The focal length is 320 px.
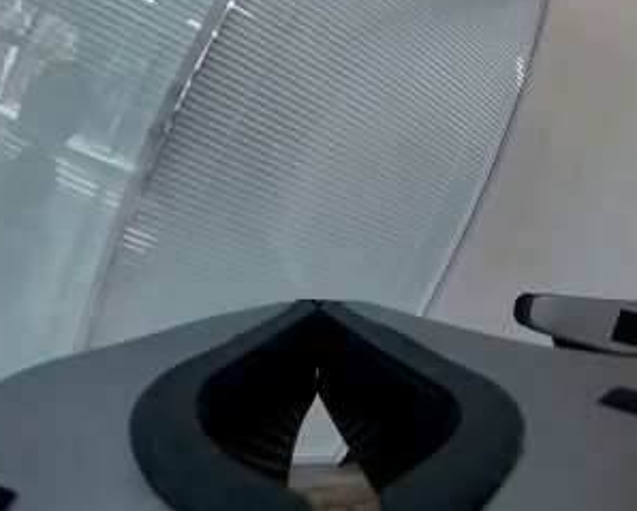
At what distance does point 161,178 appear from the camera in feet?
2.483

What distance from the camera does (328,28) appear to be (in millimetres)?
728

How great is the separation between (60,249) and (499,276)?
62.69 inches

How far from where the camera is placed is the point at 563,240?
114.1 cm

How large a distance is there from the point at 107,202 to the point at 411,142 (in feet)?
2.951

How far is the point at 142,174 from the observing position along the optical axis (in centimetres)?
71.5

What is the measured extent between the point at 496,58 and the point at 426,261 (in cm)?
81.5

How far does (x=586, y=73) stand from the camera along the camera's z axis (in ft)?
3.629

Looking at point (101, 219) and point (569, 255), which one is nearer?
point (101, 219)

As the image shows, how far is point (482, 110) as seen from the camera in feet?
3.341

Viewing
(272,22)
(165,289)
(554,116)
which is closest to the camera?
(272,22)

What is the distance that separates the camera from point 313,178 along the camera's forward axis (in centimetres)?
90.6

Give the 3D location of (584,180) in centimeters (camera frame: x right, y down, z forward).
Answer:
(107.9, -22.5, 107.9)

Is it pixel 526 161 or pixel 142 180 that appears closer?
pixel 142 180

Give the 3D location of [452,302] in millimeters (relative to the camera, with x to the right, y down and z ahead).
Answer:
(542, 211, 1326)

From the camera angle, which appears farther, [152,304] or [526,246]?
[526,246]

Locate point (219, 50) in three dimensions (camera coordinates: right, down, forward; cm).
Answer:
(-25.5, -49.6, 66.6)

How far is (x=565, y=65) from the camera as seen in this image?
108.1cm

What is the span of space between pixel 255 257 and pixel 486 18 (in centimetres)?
115.7

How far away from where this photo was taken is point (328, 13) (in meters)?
0.708

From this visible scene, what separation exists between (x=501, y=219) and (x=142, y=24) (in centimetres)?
142.5

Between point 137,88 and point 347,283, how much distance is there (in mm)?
852

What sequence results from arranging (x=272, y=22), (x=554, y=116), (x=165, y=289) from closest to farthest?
(x=272, y=22), (x=165, y=289), (x=554, y=116)
